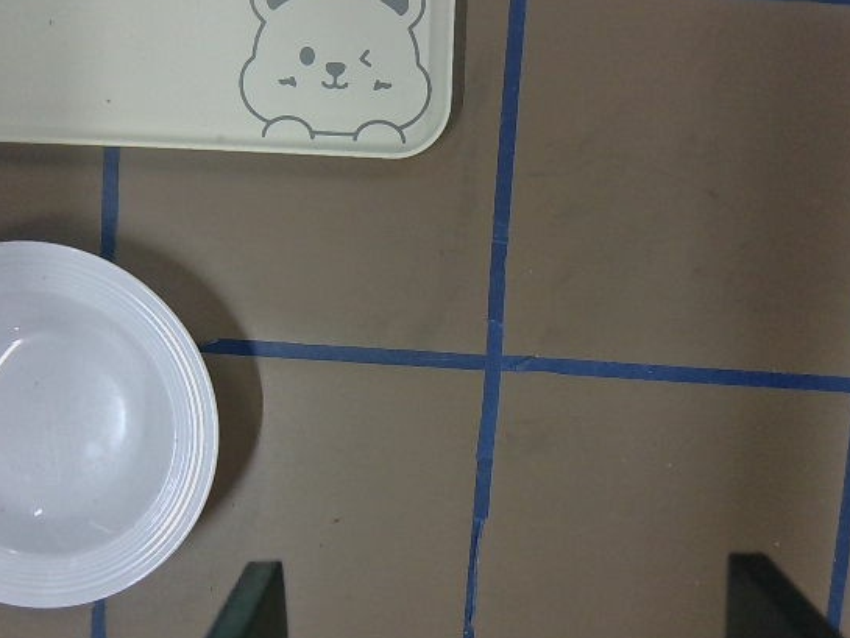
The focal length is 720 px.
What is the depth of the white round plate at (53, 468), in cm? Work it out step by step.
Physical size ≈ 21.8 cm
Edges: (81, 251), (81, 604)
Apparent size = 604 - 251 = 353 px
Distance = focal length · physical size / apparent size = 720 · 21.8 / 353 = 44.5 cm
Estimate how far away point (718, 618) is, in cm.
47.4
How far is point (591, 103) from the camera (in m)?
0.44
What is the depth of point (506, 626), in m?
0.47
